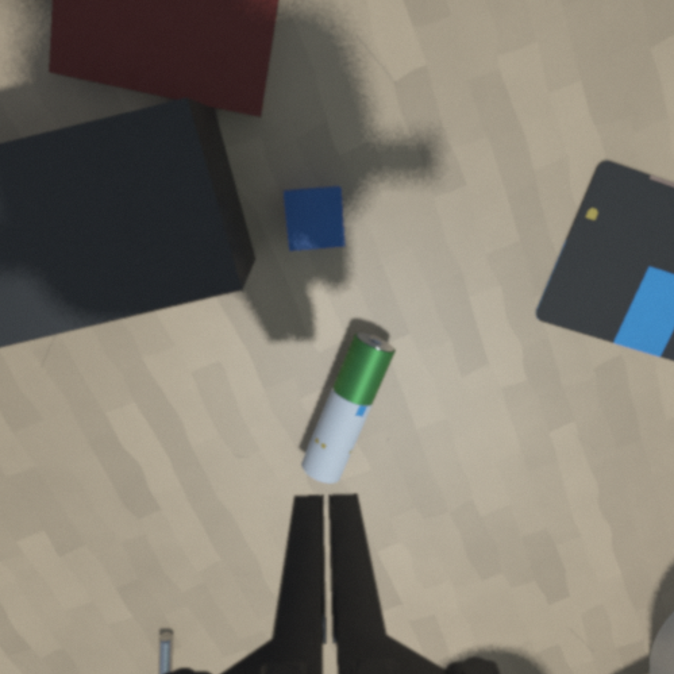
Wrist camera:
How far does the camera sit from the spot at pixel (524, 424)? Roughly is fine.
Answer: 211mm.
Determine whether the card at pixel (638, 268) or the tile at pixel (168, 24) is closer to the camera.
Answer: The tile.
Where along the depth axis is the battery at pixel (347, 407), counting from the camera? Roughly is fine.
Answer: 190mm.
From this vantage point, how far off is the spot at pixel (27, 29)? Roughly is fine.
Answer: 165mm.
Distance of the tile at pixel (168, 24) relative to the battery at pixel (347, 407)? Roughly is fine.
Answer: 122mm.
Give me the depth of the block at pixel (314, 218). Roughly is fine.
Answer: 175mm.
